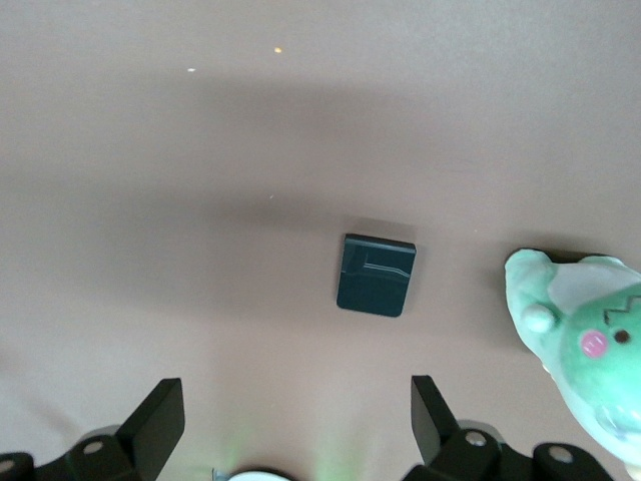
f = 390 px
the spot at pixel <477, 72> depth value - 31.4 centimeters
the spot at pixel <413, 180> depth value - 36.0 centimeters
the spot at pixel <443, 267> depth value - 39.2 centimeters
